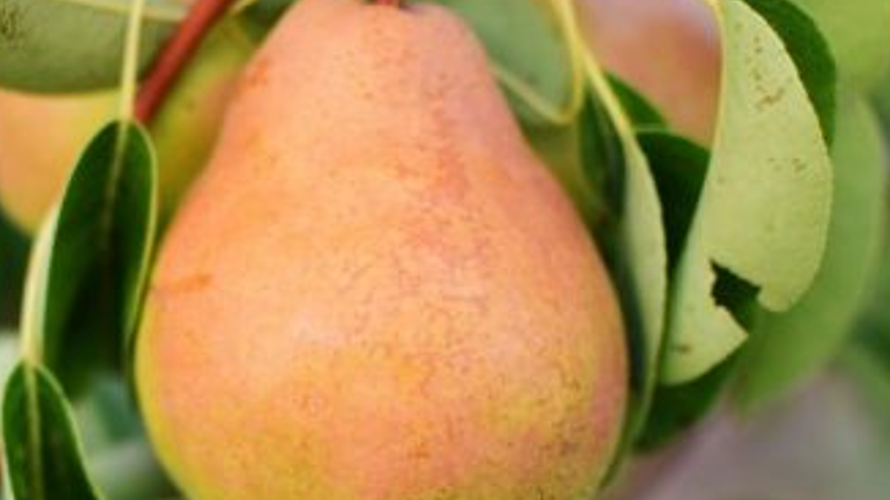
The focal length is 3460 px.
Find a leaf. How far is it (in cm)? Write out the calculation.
Position in the image: (754, 187)
Edge pixels: (713, 367), (790, 4)
Span in the image = √((790 - 713)² + (367 - 4)²) = 371 px
True span ≈ 5.7 cm
Depth = focal length × true span / span in the image = 3460 × 5.7 / 371 = 53.2 cm
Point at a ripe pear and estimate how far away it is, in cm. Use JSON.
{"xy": [378, 321], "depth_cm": 51.6}
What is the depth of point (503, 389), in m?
0.52
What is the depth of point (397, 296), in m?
0.52
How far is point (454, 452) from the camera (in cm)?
51.8
